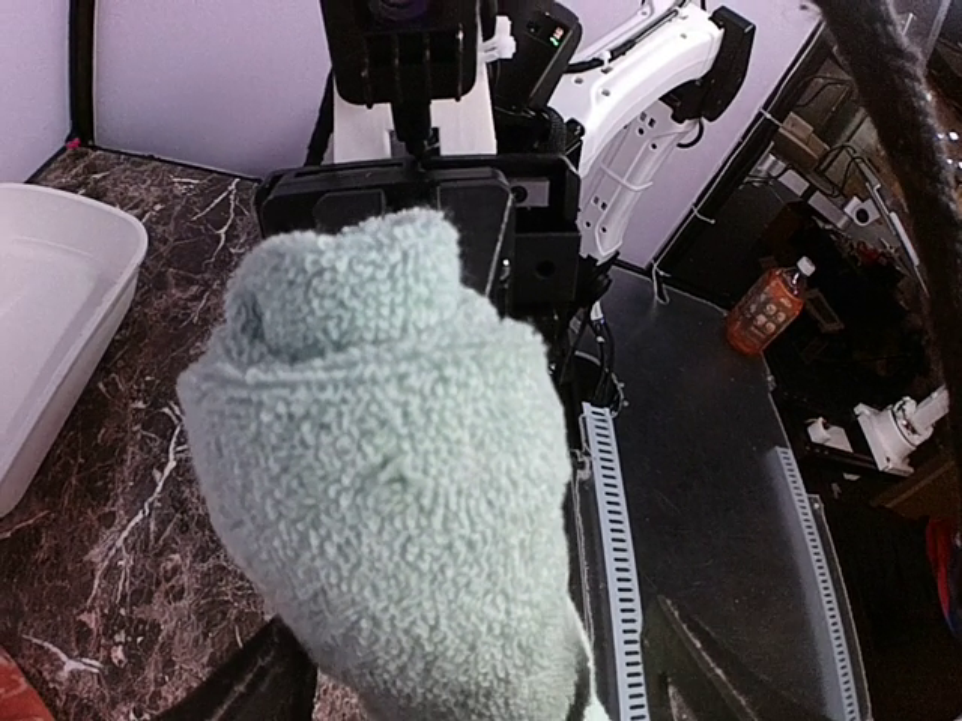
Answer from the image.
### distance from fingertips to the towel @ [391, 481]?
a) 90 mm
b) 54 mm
b

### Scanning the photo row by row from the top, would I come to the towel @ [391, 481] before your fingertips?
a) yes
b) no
a

